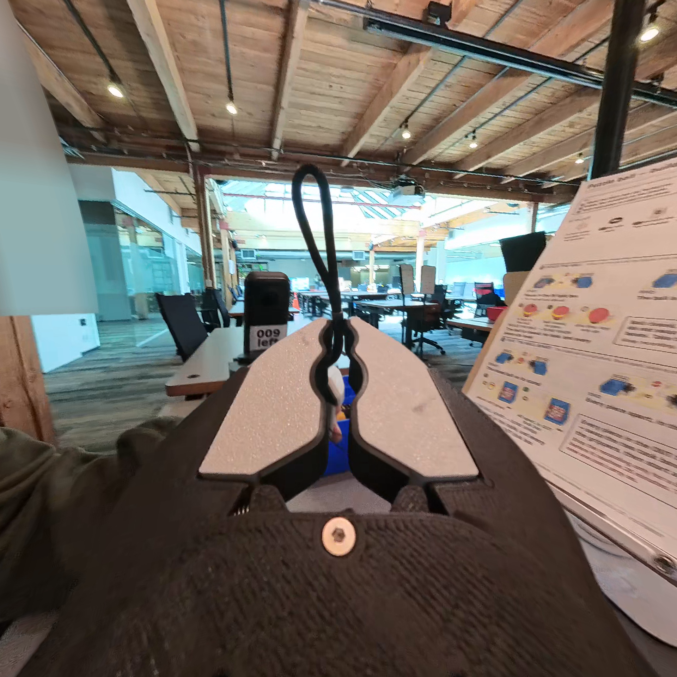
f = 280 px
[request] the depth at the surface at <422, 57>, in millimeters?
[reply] ~2799 millimeters
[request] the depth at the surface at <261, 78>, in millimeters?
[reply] ~3359 millimeters
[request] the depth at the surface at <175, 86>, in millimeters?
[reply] ~3086 millimeters
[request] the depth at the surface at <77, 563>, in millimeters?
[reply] ~272 millimeters
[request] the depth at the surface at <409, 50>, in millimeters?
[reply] ~2974 millimeters
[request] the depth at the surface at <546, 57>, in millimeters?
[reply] ~2664 millimeters
